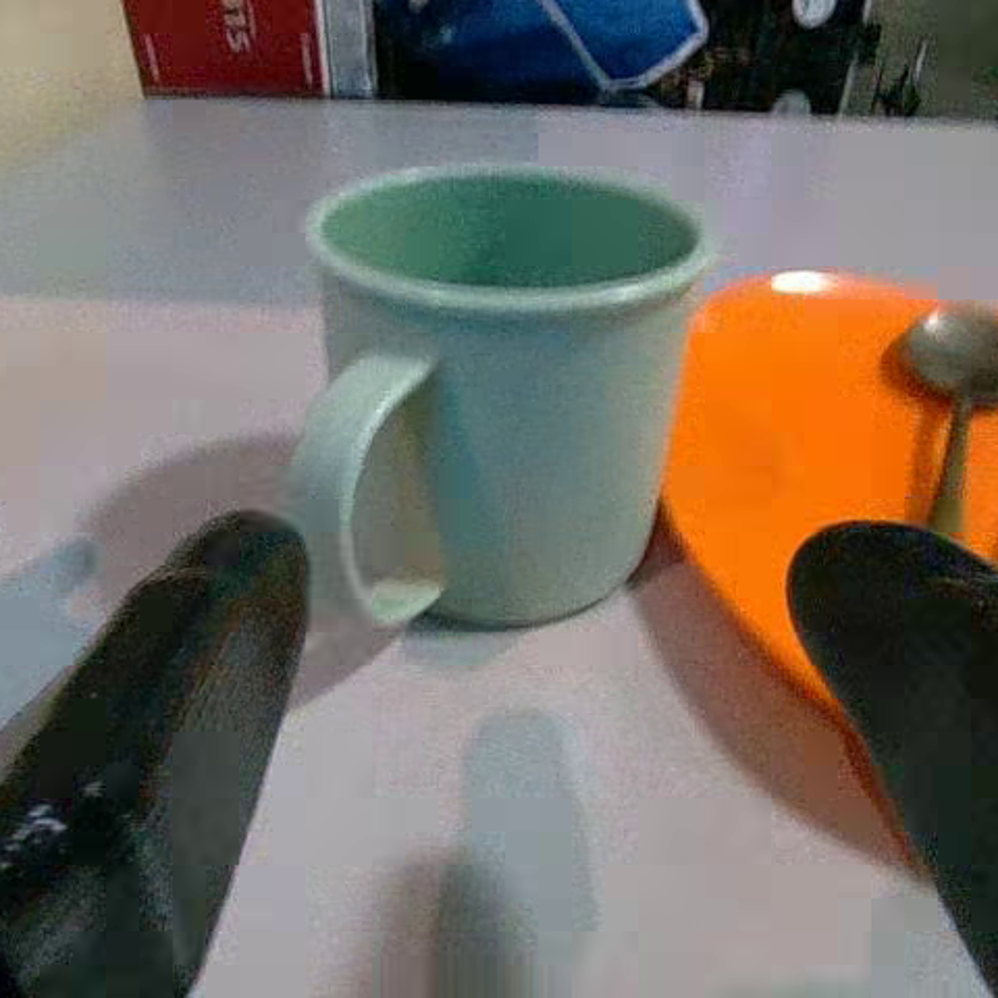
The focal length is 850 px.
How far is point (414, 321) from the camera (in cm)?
14.4
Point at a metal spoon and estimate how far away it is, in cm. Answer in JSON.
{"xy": [959, 348], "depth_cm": 27.2}
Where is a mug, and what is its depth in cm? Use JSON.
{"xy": [475, 477], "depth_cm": 16.2}
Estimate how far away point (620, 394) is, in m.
0.16
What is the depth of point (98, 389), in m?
0.28
